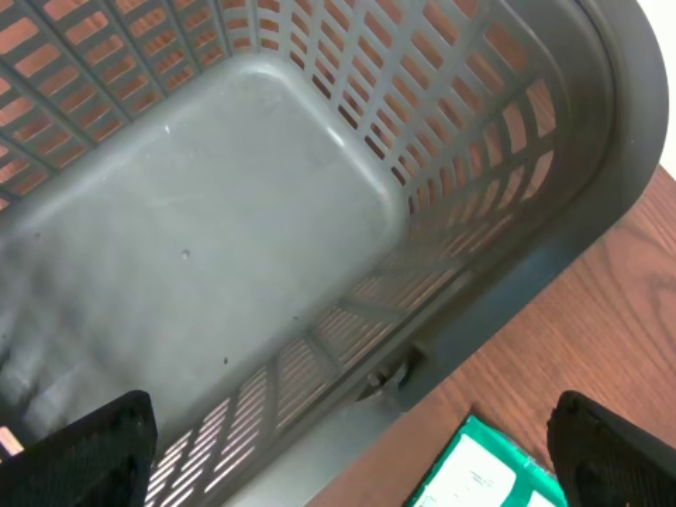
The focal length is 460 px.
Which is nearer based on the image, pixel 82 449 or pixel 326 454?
pixel 82 449

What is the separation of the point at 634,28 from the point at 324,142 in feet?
0.900

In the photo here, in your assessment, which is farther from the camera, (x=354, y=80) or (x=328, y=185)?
(x=328, y=185)

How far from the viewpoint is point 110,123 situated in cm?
38.9

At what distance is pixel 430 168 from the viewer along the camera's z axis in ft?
1.245

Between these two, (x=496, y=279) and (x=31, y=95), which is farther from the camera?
(x=31, y=95)

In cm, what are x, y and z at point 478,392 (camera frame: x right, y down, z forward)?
(13.2, 13.0, 42.6)

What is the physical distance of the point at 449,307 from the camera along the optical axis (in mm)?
166

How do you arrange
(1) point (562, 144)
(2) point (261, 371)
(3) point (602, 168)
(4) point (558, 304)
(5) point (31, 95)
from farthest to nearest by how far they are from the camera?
(4) point (558, 304), (2) point (261, 371), (5) point (31, 95), (1) point (562, 144), (3) point (602, 168)

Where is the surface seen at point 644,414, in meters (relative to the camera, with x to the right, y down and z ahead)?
(0.299, 0.158, 0.434)

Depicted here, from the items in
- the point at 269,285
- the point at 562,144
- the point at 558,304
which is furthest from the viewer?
the point at 558,304

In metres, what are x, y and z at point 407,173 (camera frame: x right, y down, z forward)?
(0.063, -0.072, 0.411)

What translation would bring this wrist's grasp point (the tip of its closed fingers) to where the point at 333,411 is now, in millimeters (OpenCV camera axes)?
(-3, 20, 59)

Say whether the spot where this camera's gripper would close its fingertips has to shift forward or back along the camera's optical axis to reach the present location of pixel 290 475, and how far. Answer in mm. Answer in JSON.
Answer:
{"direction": "forward", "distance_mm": 52}

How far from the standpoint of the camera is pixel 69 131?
1.191ft

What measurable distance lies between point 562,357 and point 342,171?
279 millimetres

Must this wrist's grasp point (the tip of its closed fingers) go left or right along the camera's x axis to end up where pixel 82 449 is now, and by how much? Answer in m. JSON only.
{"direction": "left", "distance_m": 0.042}

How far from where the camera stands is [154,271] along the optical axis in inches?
15.86

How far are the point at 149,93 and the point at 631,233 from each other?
483 millimetres

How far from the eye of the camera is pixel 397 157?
0.406m

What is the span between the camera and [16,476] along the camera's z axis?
0.201 feet

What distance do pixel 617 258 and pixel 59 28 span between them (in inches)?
20.01

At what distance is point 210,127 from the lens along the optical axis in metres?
0.424

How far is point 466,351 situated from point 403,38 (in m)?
0.240

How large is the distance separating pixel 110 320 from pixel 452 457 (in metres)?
0.323

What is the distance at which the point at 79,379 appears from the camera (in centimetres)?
38.6

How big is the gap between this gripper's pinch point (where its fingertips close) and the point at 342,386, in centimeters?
7.1
